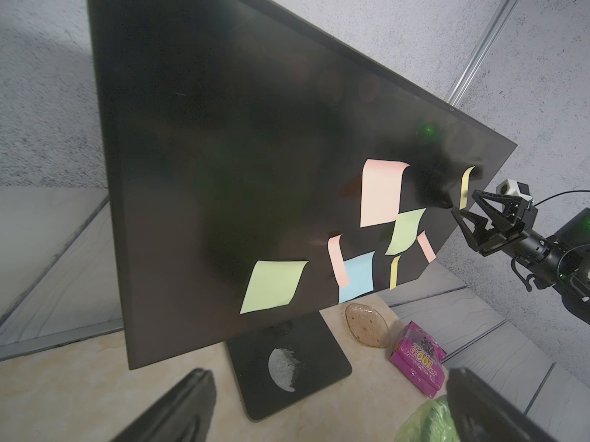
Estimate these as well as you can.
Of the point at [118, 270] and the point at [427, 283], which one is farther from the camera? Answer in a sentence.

It's the point at [427, 283].

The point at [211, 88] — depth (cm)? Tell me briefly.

Approximately 17.4 cm.

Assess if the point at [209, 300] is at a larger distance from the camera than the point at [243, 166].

yep

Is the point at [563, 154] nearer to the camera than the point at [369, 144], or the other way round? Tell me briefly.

The point at [369, 144], I think.

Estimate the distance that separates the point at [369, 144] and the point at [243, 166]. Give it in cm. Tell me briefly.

About 13.9 cm, straight-line.

